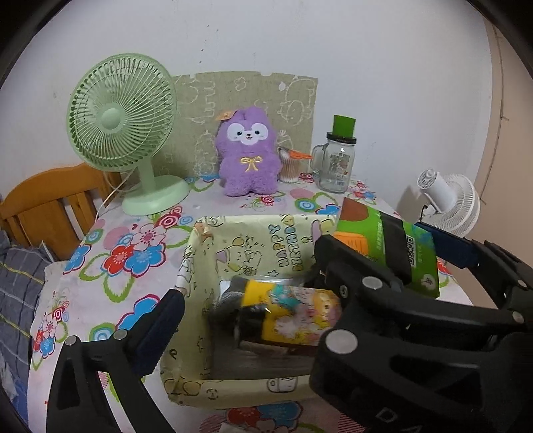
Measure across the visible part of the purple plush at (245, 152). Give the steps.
Real span ≈ 12.2 cm
Edge pixels: (220, 156), (275, 148)
Span in the image = √((275 - 220)² + (156 - 148)²) = 56 px
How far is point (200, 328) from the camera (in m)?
0.139
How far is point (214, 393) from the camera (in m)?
0.074
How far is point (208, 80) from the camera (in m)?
0.381
